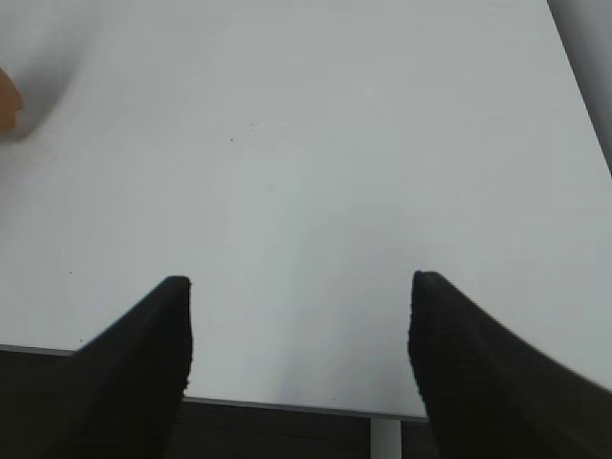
Operator: What's the depth of the point at 322,128 in this frame?
(1) 0.320 m (2) 0.482 m
Robot: 2
Operator: Which of the two, the point at 569,76 or the point at 112,335, is further from the camera?
(1) the point at 569,76 (2) the point at 112,335
Robot: 1
Operator: Depth comparison between the point at 493,217 and the point at 281,113: which is farther?
(1) the point at 493,217 (2) the point at 281,113
Robot: 2
